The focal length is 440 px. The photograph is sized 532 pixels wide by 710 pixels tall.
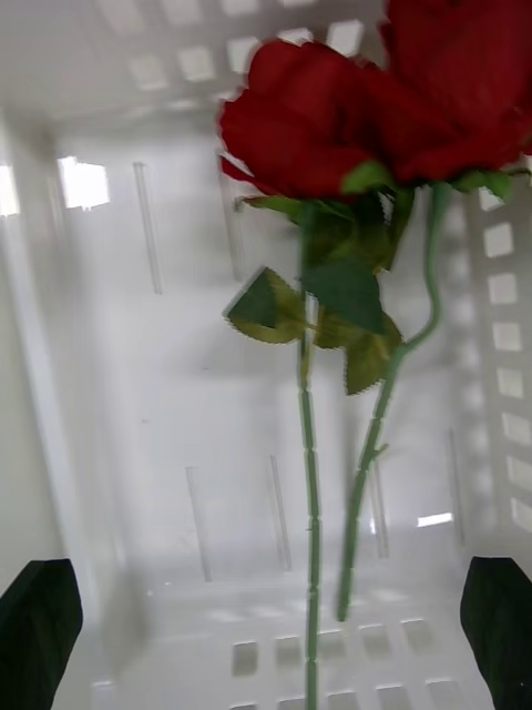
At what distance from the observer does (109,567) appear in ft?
0.828

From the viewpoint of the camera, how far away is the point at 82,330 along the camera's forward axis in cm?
25.1

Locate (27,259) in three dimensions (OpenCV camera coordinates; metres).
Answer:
(-0.119, -0.050, 0.220)

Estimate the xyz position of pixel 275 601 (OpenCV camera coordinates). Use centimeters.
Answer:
(0.9, 15.0, 26.5)

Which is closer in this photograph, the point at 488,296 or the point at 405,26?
the point at 405,26

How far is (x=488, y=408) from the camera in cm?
24.8

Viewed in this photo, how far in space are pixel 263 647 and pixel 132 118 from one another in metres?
0.312

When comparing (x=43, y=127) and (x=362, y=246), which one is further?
(x=43, y=127)

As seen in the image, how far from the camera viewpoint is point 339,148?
0.175 metres

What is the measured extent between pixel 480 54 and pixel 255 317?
0.119 m

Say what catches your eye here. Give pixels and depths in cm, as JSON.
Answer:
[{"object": "white box", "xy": [133, 366], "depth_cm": 25.4}]

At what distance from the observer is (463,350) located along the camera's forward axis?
0.818ft

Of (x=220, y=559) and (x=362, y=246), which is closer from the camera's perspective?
(x=362, y=246)

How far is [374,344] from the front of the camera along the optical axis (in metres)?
0.230

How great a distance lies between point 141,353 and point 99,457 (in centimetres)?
6.7

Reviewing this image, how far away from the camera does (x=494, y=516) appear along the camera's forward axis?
25.5cm

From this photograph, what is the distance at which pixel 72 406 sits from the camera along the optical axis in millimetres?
239

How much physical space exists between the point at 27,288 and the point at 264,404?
141 mm
